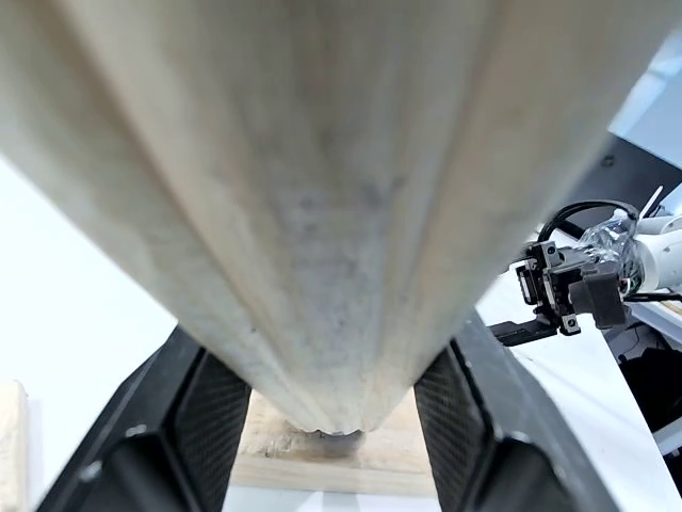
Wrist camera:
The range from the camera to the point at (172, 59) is 3 centimetres.
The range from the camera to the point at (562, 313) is 24 centimetres.
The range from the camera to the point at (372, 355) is 6 centimetres.
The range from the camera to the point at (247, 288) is 5 centimetres.
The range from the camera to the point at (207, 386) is 6 centimetres.
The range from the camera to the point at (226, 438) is 7 centimetres.
